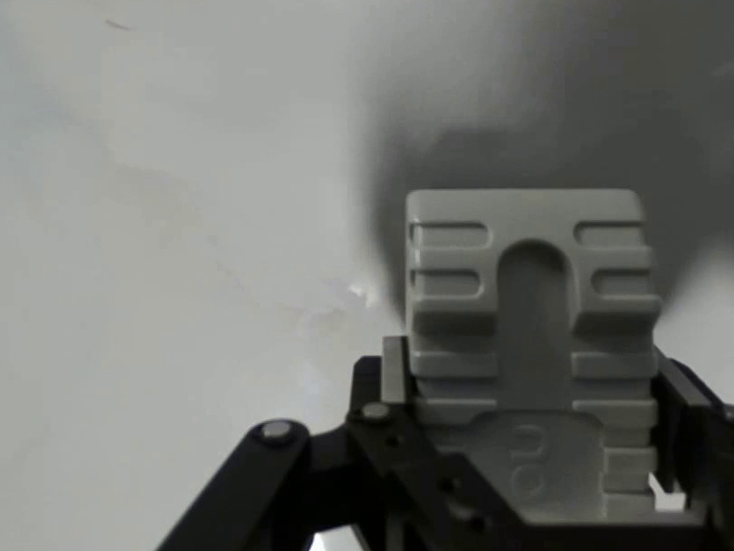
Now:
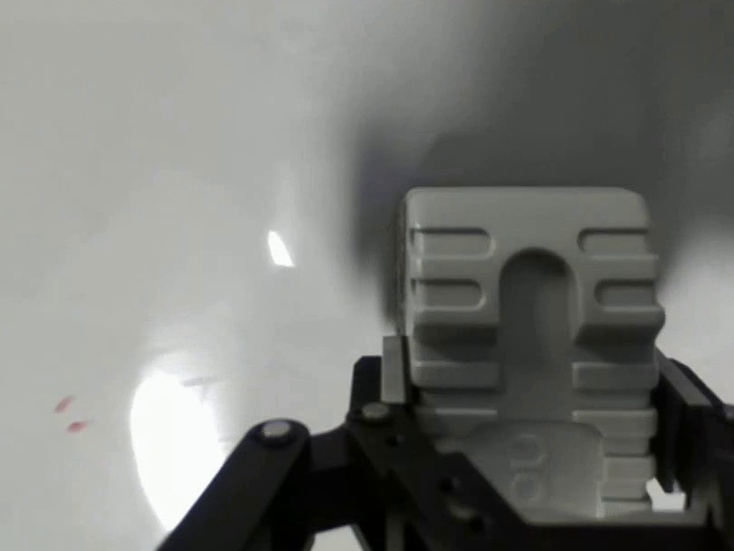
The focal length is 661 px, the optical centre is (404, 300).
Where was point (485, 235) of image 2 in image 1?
moved
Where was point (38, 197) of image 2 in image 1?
hidden
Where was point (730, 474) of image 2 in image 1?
on the gripper
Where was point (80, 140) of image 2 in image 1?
hidden
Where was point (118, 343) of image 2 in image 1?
hidden
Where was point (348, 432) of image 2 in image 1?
on the gripper
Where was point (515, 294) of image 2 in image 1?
moved
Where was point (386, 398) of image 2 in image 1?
on the gripper
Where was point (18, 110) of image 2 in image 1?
hidden
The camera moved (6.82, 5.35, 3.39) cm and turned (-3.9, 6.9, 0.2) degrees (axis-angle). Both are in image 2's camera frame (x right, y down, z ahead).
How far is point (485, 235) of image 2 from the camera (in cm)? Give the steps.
Match in image 1: it moved, so can't triangulate
Depth ~ 14.6 cm
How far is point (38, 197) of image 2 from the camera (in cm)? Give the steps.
Match in image 1: hidden, so can't triangulate
Depth ~ 17.1 cm
